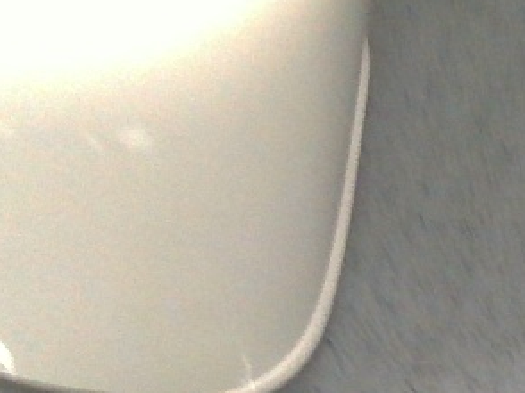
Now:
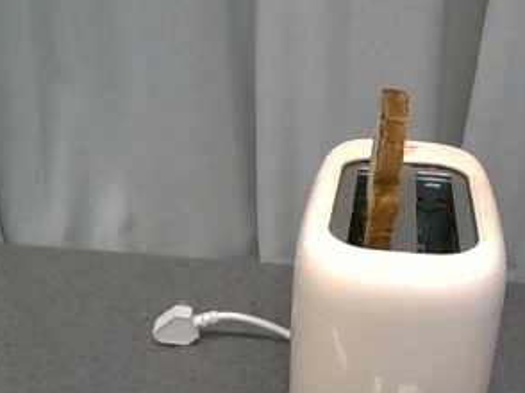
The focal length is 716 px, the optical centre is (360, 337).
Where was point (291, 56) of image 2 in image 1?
out of view
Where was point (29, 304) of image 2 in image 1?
out of view
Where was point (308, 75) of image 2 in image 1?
out of view
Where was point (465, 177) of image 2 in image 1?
out of view
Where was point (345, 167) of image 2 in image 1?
out of view
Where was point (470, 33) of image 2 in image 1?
out of view
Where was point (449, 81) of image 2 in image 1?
out of view
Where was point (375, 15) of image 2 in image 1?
out of view
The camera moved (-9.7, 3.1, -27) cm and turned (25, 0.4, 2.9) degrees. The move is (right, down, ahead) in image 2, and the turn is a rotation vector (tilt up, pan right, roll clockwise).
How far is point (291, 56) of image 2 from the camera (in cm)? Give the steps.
Same point in image 1: out of view, so can't triangulate
Estimated depth ≈ 62.2 cm
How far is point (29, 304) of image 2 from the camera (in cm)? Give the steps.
Same point in image 1: out of view, so can't triangulate
Estimated depth ≈ 64.5 cm
